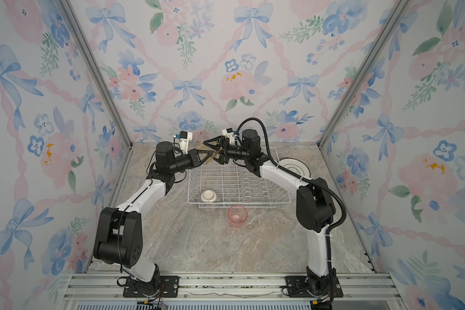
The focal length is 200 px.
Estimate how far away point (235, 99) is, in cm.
104.6
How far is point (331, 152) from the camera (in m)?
1.182
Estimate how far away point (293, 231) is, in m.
0.894
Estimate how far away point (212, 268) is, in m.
0.799
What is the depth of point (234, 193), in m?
1.017
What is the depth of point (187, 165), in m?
0.745
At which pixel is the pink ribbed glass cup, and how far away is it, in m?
(239, 215), 0.929 m
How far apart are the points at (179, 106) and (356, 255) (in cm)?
106.1
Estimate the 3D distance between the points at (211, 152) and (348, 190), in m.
0.755
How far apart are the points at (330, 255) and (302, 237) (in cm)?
27.2
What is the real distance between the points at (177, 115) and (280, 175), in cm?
69.9
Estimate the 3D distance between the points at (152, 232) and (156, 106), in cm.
63.4
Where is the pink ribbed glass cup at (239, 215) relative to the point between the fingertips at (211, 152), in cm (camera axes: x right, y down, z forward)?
12.7, 28.2, 12.0
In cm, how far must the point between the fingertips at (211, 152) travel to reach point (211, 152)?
1.1
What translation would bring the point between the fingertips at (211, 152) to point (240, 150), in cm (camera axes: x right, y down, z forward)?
11.7, -1.0, -1.6
